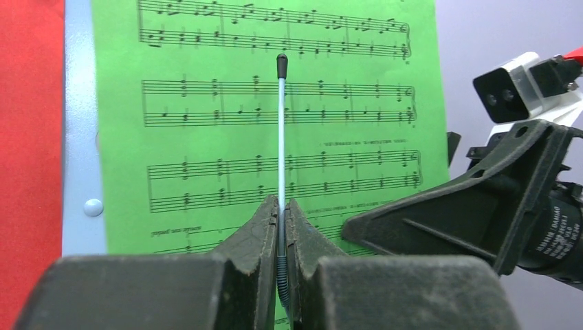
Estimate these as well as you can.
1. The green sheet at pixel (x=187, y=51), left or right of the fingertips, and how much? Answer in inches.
About 1.9 inches left.
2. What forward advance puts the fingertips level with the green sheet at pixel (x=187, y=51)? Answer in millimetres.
Around 60 millimetres forward.
